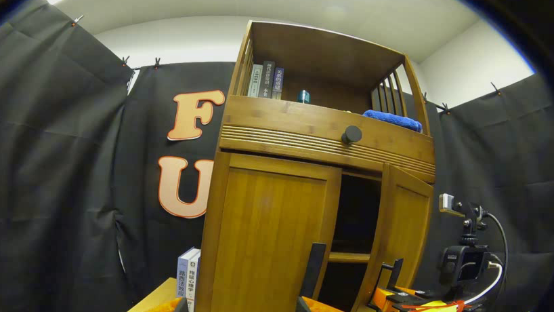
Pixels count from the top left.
<question>what depth is the shoe cabinet at (313, 144) at</question>
<answer>About 0.480 meters</answer>
<question>How far from the camera would you say the surface at (358, 89) is?</question>
<answer>About 0.999 meters</answer>
<question>Please tell me the depth of the surface at (110, 110) as seen from the camera.</question>
<answer>About 0.876 meters</answer>
<question>Depth of the surface at (112, 192) from the viewer?</question>
<answer>About 0.845 meters</answer>
<question>Does the camera see the surface at (313, 187) from a shorter distance than the surface at (339, 105)?</question>
<answer>Yes</answer>
<question>How far away does the surface at (301, 49) sit from the point where this was shot?</question>
<answer>About 0.780 meters</answer>
<question>Is the surface at (253, 181) in excess of 0.9 meters from the lens?</question>
<answer>No</answer>
<question>From the shoe cabinet at (313, 144), how far is the surface at (110, 110)?</question>
<answer>About 1.046 meters</answer>
